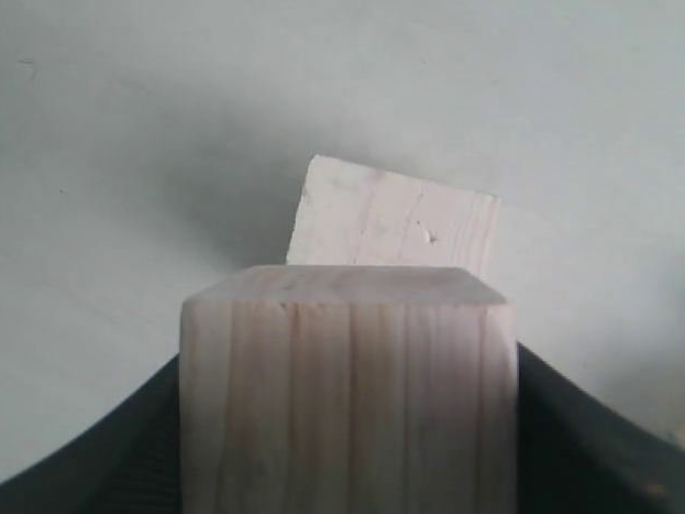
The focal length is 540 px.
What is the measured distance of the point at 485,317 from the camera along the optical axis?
0.303 ft

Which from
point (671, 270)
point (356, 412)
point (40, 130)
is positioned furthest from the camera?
point (40, 130)

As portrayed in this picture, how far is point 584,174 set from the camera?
0.936ft

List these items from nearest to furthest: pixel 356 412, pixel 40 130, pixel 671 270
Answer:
pixel 356 412 < pixel 671 270 < pixel 40 130

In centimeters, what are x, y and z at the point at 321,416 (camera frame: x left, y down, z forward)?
(0.3, 2.7, 9.2)

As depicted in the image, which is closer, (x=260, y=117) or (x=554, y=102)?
(x=554, y=102)

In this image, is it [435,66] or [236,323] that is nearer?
[236,323]

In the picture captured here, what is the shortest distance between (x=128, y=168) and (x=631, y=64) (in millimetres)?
286

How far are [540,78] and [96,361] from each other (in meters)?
0.301

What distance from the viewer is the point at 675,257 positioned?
279mm

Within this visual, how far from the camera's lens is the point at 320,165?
225mm

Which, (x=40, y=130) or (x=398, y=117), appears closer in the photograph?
(x=398, y=117)

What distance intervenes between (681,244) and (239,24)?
268 mm

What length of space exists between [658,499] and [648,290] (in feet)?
0.825

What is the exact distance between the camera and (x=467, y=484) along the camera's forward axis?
0.068 metres

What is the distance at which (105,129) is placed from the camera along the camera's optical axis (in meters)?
0.325

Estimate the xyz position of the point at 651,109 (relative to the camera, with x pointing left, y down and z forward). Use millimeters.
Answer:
(-159, -76, 280)

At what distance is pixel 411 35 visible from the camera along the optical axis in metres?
0.298

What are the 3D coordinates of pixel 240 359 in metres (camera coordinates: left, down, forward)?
(0.017, 0.017, 0.093)

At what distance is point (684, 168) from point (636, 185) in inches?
0.96

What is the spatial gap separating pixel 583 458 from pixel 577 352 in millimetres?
233

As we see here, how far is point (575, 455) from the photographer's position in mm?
76

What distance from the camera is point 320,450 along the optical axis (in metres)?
0.078
